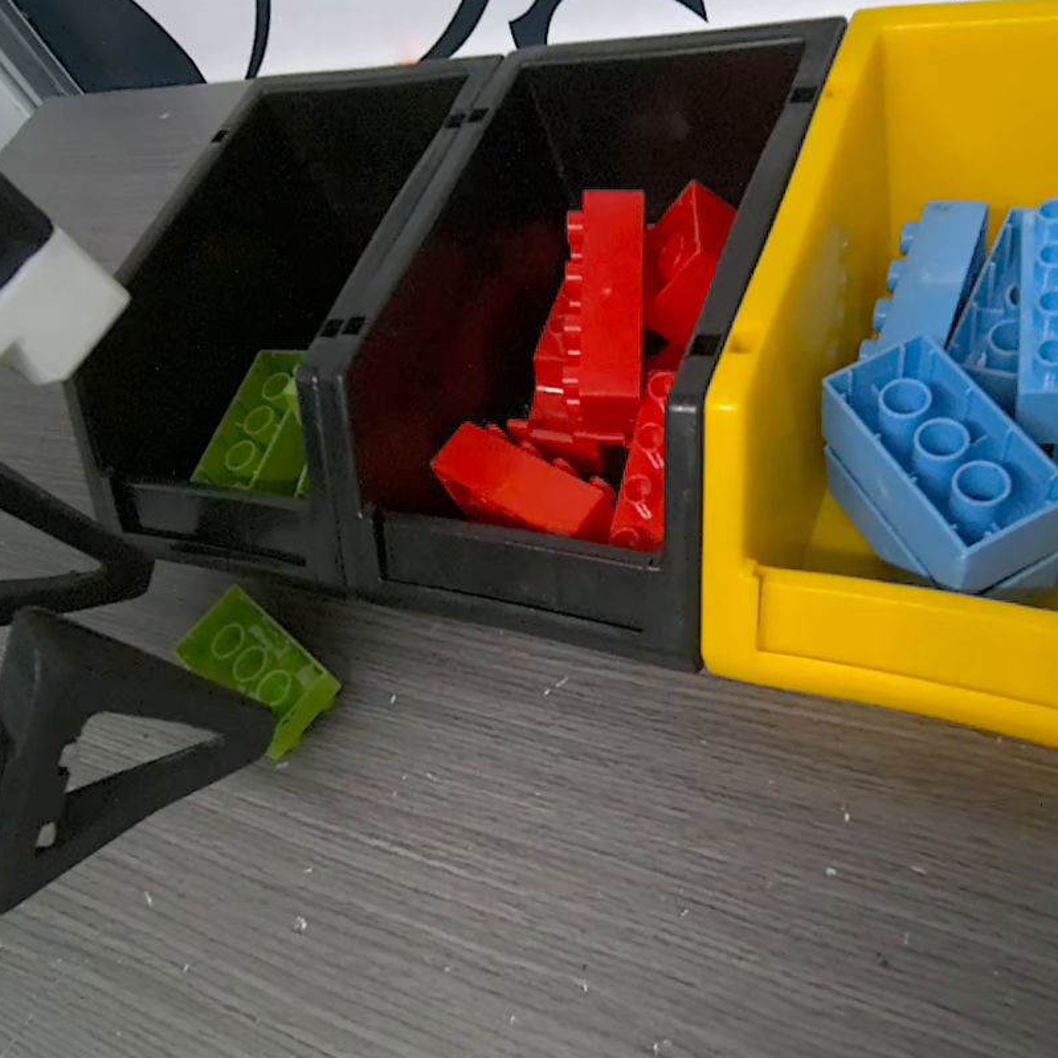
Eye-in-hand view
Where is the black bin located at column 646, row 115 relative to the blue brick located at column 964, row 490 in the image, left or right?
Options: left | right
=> left
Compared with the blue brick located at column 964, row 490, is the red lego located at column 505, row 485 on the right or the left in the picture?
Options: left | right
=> left
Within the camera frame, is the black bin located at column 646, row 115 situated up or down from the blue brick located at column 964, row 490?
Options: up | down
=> up
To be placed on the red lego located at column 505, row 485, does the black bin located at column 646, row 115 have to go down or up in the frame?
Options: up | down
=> down
